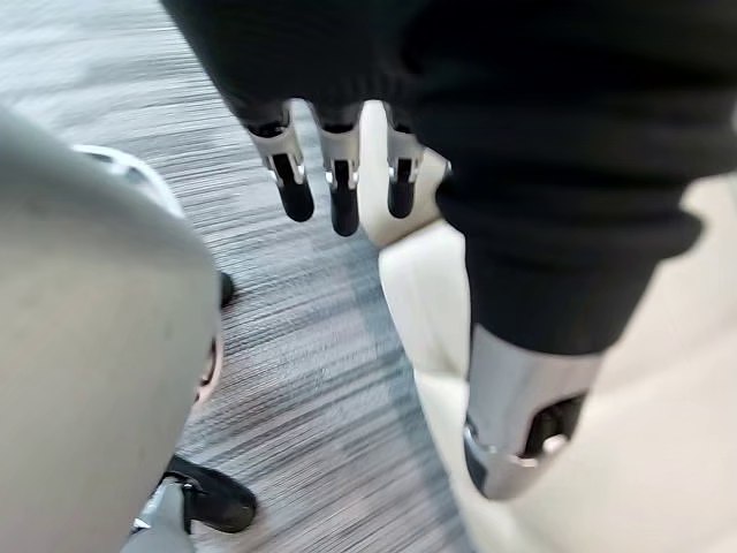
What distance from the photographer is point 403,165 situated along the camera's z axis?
0.149 metres

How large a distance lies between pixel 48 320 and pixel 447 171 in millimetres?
121

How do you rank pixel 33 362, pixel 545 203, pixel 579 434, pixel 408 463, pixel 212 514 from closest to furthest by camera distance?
pixel 545 203
pixel 33 362
pixel 579 434
pixel 212 514
pixel 408 463

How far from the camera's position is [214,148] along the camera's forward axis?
56.6 cm

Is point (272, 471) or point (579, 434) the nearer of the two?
point (579, 434)

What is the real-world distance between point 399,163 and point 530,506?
365mm

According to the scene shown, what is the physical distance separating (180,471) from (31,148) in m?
0.522

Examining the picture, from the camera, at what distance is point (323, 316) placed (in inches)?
24.16

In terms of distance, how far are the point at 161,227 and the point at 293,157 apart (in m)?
0.061

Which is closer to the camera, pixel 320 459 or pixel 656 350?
pixel 656 350

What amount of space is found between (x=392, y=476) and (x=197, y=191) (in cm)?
58.3

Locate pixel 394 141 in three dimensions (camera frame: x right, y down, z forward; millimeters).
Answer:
(6, -57, 137)

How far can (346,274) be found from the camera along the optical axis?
2.083 feet

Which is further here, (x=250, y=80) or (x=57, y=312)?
(x=57, y=312)

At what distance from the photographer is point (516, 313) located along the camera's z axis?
6.0 centimetres

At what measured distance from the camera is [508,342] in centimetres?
6.4

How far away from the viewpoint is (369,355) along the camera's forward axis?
2.090ft

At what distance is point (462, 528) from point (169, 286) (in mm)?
748

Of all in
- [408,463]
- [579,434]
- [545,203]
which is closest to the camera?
[545,203]

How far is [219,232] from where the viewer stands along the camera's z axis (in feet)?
1.840

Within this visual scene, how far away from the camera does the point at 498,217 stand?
0.054 metres

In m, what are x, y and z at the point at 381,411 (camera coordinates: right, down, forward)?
(0.005, 0.227, 0.634)

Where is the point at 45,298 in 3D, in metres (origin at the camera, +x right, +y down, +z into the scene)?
(-0.097, 0.004, 0.102)
